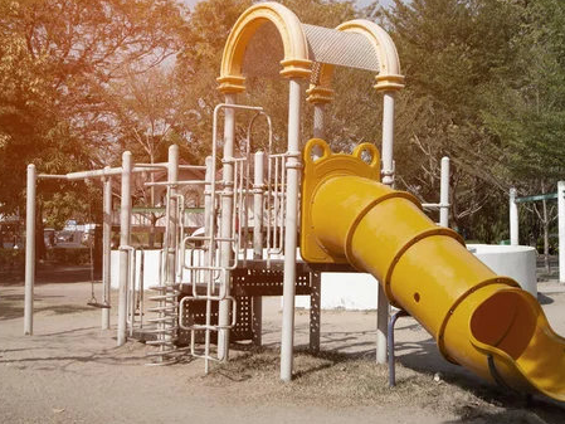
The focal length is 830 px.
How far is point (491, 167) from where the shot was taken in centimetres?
3140

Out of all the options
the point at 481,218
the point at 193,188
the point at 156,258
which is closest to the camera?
the point at 156,258

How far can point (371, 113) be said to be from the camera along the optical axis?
27325 mm

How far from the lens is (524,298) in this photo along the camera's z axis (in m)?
7.05

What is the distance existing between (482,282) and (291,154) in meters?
2.51

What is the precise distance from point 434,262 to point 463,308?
21.2 inches

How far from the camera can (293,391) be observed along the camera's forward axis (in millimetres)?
7836

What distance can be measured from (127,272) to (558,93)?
17235mm

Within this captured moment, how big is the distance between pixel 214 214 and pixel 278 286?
123 centimetres

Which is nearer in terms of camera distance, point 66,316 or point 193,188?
point 66,316

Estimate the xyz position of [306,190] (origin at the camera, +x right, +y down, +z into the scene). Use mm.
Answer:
(247, -221, 8526)

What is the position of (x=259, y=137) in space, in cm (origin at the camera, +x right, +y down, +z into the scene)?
(-77, -254, 2830)

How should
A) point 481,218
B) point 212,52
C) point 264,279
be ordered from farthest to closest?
1. point 481,218
2. point 212,52
3. point 264,279

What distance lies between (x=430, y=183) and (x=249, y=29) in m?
28.2

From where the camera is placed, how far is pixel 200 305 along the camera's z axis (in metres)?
10.0

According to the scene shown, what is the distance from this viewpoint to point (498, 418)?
21.8ft

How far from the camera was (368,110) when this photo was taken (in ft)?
89.5

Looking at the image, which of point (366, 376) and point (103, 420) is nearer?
point (103, 420)

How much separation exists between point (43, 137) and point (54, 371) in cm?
1636

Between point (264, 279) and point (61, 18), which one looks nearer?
point (264, 279)

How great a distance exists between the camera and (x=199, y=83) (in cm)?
2990

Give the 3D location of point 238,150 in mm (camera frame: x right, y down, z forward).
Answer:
(-1582, -2219, 29742)

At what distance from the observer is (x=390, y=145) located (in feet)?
30.2
